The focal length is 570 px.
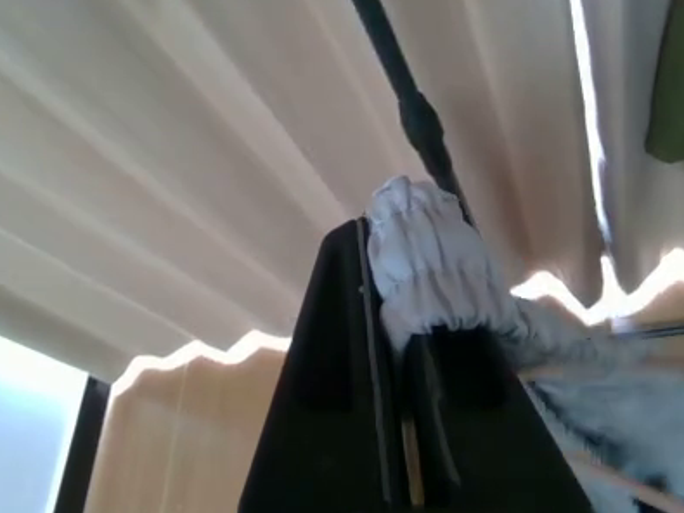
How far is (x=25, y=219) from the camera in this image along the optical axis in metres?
0.972

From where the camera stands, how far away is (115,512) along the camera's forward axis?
1.754 m

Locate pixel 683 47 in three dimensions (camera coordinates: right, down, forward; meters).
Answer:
(0.399, -0.245, 0.661)

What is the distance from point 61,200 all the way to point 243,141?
336 mm

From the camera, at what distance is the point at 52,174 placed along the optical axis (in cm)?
88.8

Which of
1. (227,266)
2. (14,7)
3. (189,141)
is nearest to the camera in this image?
(14,7)

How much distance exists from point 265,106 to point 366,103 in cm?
14.7

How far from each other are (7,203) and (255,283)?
1.635 feet

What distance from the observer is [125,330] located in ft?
4.401

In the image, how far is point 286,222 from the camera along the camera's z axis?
105.4 centimetres

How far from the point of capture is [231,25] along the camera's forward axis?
709mm

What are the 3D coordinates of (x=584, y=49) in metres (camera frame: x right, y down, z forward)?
(0.308, -0.264, 0.720)

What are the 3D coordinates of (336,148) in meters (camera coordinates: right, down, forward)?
(-0.011, -0.172, 0.900)

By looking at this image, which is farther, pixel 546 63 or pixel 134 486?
pixel 134 486

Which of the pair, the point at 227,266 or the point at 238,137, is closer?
the point at 238,137

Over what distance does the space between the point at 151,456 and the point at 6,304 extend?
80.6cm

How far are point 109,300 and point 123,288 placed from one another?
7.3 centimetres

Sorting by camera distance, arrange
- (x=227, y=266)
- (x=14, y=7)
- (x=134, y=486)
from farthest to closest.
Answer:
(x=134, y=486), (x=227, y=266), (x=14, y=7)

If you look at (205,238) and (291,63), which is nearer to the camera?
(291,63)

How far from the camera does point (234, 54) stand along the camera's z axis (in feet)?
2.437

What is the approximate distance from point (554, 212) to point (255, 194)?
53.5 cm

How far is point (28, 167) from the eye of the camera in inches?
34.12

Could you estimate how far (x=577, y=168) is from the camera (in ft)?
3.000
